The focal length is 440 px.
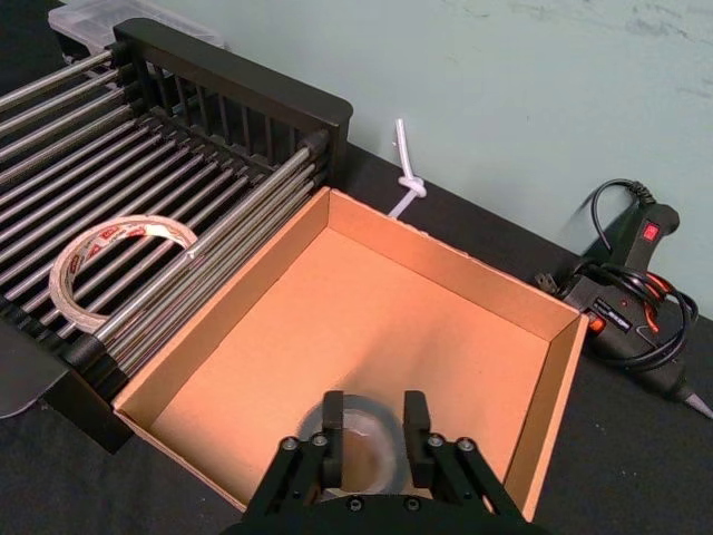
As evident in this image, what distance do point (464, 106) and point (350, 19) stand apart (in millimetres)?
115

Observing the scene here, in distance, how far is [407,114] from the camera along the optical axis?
1.232 ft

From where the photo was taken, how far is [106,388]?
0.686ft

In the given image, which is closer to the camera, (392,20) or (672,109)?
(672,109)

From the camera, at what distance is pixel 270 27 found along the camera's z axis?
1.308 feet

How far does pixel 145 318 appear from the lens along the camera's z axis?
216 millimetres

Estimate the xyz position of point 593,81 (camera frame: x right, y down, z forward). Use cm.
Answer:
(15.2, -12.5, 28.2)

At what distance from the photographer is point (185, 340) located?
240 mm

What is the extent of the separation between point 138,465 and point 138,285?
119mm

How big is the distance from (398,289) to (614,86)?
19.2 cm

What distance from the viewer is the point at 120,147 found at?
370mm

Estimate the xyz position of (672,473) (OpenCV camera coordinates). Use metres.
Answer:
(0.186, 0.119, 0.259)

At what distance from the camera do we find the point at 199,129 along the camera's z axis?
38.1 cm

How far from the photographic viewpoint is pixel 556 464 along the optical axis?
25.6cm

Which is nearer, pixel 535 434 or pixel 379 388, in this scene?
pixel 535 434

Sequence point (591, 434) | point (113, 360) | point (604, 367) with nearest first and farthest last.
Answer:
point (113, 360)
point (591, 434)
point (604, 367)

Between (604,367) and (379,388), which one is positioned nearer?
(379,388)

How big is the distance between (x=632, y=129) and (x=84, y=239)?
1.221ft

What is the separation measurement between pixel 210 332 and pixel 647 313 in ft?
0.909

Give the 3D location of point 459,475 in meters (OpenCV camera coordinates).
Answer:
(0.034, 0.068, 0.147)

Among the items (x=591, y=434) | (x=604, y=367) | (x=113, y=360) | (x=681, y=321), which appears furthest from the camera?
(x=681, y=321)

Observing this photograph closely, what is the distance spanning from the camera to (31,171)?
0.338 meters

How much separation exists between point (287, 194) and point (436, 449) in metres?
0.189
